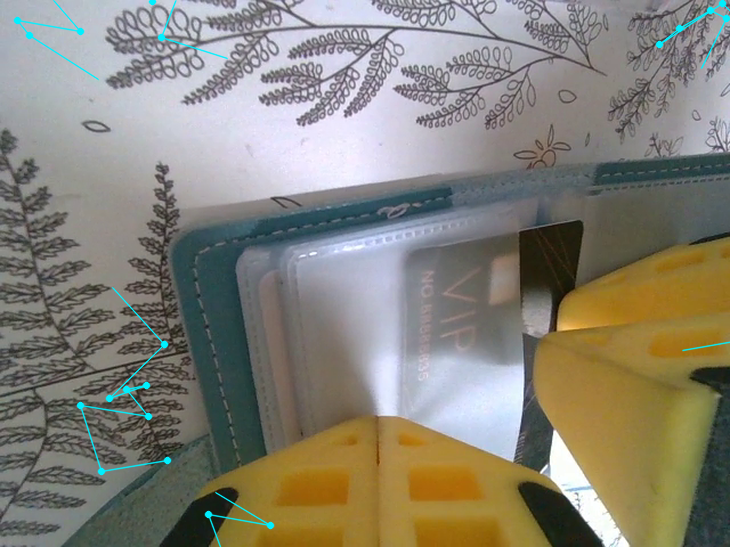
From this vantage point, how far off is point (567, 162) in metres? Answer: Roughly 0.116 m.
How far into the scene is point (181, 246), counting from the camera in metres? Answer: The camera is 0.073 m from point (181, 246).
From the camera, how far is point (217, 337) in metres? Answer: The camera is 0.078 m from point (217, 337).
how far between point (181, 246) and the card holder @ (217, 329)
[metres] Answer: About 0.016 m, straight-line.
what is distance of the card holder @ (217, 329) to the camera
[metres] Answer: The depth is 0.078 m.
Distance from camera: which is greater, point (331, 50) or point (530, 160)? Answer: Farther: point (530, 160)
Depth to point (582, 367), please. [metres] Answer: Estimated at 0.078 m.
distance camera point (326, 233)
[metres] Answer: Approximately 0.083 m.
